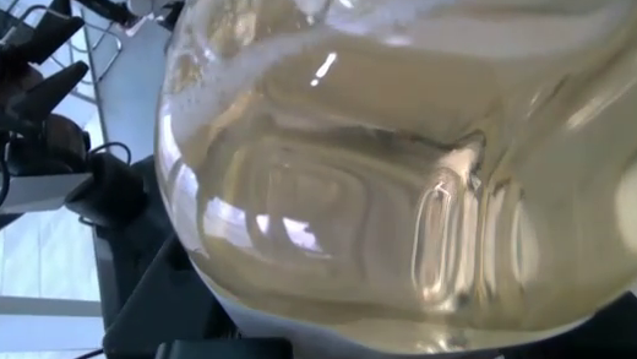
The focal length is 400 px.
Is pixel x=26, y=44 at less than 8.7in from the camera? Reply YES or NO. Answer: NO
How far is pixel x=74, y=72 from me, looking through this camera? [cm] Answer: 35.4cm
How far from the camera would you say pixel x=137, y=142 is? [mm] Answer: 2306mm
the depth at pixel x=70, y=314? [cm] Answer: 170.1cm
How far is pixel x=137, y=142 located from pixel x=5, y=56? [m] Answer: 2.045m
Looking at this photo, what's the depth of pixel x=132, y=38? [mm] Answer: 2841mm
